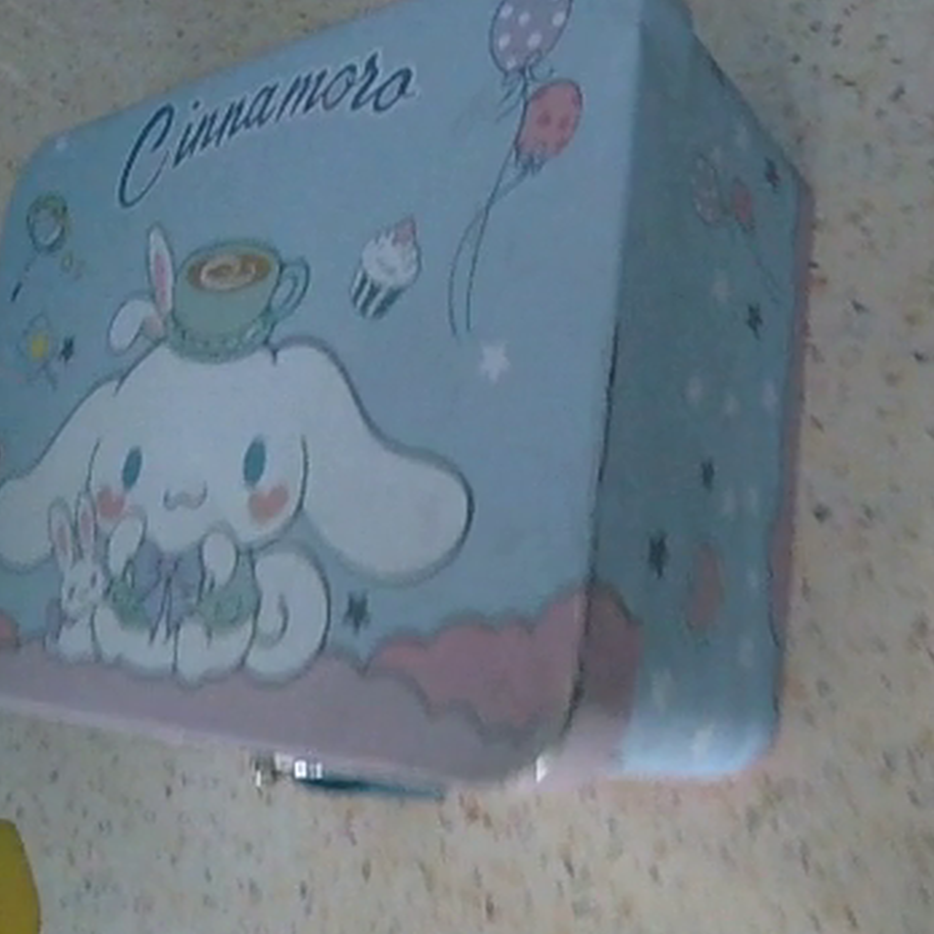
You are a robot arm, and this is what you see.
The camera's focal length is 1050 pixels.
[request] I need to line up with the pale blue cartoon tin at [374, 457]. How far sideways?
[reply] left: 2.6 cm
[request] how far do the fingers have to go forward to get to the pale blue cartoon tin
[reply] ~7.6 cm
